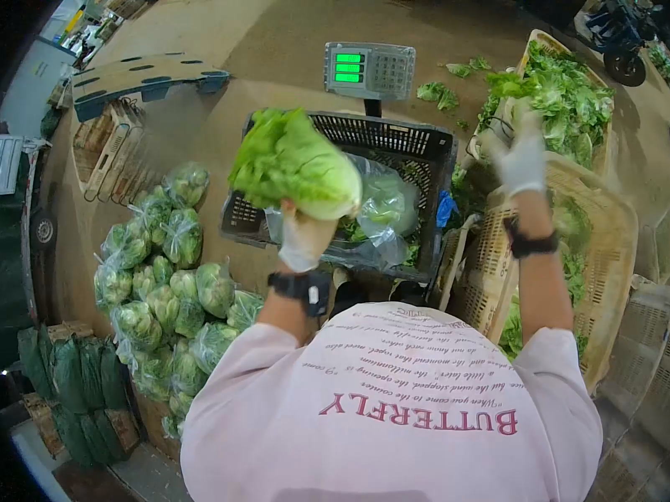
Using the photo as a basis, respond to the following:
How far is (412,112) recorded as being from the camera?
1291mm

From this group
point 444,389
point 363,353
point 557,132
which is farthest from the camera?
point 557,132

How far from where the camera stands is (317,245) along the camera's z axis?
0.389 m

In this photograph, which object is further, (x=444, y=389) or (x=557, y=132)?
(x=557, y=132)

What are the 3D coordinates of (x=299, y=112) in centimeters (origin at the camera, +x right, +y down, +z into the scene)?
(-5.0, -18.1, 30.1)

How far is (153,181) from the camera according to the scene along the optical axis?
4.453ft

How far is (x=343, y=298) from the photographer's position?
126.0 cm

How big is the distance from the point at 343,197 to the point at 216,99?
1.802 metres

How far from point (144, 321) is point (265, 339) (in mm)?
1201

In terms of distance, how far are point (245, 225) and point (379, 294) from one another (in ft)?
2.458

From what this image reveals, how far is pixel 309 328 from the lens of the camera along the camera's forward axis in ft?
1.249

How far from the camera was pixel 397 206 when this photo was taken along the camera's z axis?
0.526 meters

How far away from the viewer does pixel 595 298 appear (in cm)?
49.2

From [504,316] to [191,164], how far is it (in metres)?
1.773

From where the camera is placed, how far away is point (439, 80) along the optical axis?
1234 mm

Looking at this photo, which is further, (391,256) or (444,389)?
(391,256)

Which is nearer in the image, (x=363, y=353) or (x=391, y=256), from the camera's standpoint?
(x=363, y=353)

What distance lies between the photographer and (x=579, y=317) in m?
0.542

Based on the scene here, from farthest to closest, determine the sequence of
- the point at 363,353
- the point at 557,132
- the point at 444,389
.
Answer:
1. the point at 557,132
2. the point at 363,353
3. the point at 444,389

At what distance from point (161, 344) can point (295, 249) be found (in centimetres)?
139.0

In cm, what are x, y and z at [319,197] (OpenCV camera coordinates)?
(-2.0, -6.7, 31.6)

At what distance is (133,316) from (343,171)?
1.382 metres

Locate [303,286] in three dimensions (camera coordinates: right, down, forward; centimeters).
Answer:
(-4.8, 5.3, 38.3)
